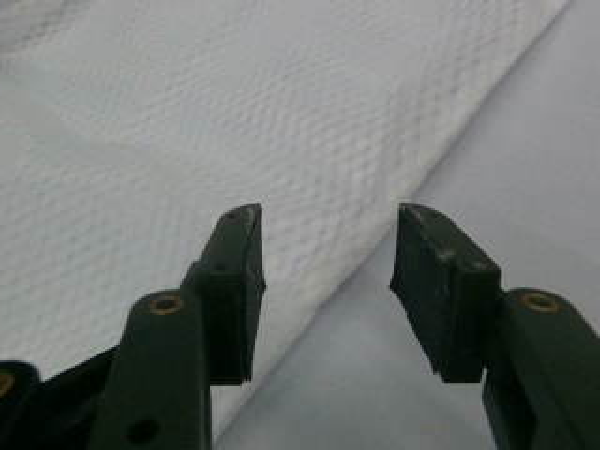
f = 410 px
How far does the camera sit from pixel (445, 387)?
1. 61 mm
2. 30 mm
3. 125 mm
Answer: 3
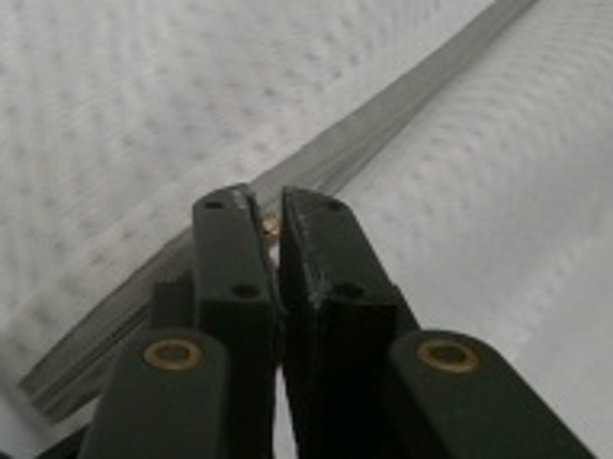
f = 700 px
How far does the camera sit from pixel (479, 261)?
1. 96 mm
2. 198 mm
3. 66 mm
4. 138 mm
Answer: 2
